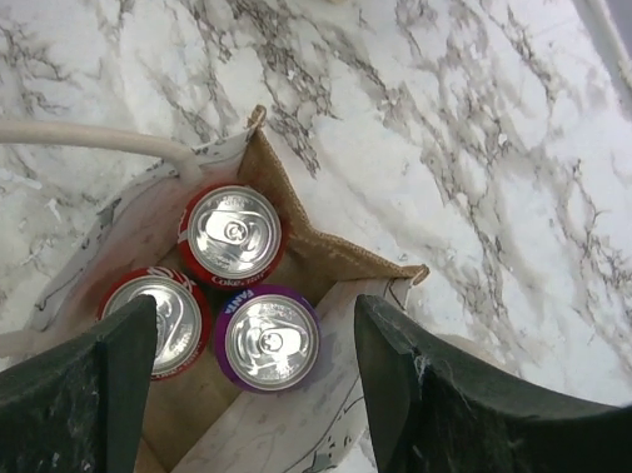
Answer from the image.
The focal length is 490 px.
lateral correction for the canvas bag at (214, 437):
left
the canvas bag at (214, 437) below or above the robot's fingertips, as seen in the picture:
below
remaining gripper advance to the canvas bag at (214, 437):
3.9 centimeters
